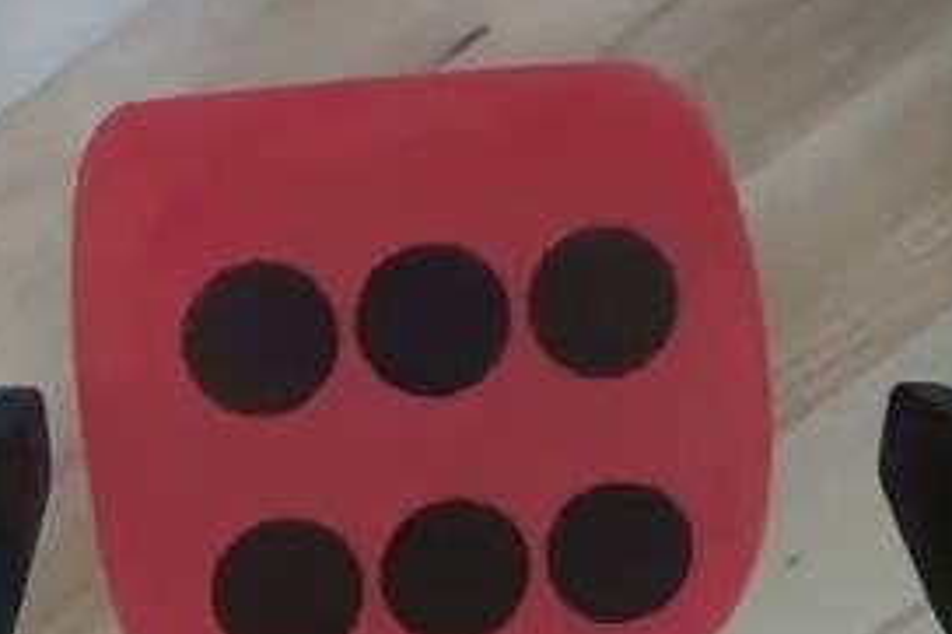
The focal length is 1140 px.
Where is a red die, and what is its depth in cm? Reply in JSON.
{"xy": [418, 401], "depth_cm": 12.4}
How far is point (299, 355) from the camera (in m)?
0.122
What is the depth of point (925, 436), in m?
0.101
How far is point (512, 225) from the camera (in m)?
0.123
